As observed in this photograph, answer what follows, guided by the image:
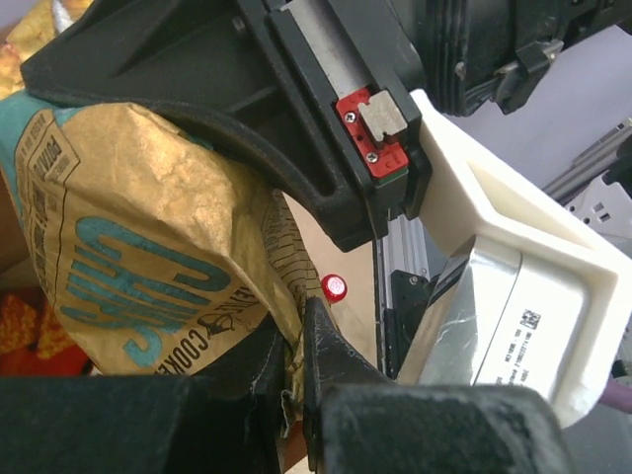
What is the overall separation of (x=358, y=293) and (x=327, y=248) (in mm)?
86

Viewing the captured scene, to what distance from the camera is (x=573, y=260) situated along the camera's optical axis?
0.066 m

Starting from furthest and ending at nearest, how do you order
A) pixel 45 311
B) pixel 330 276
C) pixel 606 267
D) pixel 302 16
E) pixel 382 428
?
pixel 330 276, pixel 45 311, pixel 302 16, pixel 606 267, pixel 382 428

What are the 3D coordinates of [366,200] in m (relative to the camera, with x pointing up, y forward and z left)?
(0.009, 0.084, -0.010)

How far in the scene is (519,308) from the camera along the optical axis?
0.069 metres

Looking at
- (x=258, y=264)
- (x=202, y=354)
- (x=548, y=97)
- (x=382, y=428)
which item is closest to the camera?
(x=382, y=428)

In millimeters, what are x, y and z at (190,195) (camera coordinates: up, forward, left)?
(12, 102, 35)

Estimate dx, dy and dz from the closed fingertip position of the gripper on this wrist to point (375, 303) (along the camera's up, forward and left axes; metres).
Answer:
(-0.072, 0.441, -0.092)

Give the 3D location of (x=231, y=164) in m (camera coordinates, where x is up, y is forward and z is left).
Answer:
(0.021, 0.108, 0.025)

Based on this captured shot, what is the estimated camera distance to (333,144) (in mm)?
84

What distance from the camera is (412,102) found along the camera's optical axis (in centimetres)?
7.5

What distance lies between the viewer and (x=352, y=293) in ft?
1.902

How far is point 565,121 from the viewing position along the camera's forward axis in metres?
0.611

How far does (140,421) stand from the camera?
1.20 inches

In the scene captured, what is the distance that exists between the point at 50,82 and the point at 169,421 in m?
0.130

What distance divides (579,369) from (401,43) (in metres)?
0.069

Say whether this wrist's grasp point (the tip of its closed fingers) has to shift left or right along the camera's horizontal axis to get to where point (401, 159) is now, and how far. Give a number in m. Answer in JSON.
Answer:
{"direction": "right", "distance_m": 0.024}

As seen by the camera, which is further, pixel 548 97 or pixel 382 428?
pixel 548 97

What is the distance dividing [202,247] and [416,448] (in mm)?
81

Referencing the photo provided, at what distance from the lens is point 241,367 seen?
3.14 inches

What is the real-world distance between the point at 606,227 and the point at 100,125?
0.376 m

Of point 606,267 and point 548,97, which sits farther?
point 548,97

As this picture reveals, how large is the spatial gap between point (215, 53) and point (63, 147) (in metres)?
0.051

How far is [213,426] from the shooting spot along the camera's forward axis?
0.041 meters

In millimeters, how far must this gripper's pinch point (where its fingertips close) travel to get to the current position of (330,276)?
334

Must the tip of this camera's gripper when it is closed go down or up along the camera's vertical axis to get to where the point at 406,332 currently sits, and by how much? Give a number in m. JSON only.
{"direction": "down", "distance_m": 0.111}

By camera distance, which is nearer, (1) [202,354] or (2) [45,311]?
(1) [202,354]
